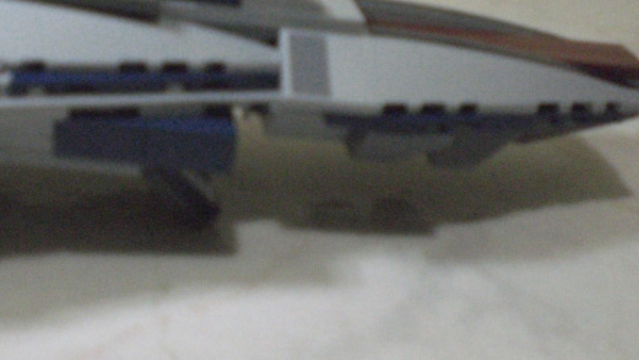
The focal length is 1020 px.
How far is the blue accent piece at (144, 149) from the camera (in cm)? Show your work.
Opposite edges: (53, 136), (235, 146)
Physical span ≈ 3.3 cm
Span in the image = √((235 − 53)² + (146 − 136)²) = 182 px
Depth = focal length × physical span / span in the image = 1020 × 3.3 / 182 = 18.5 cm
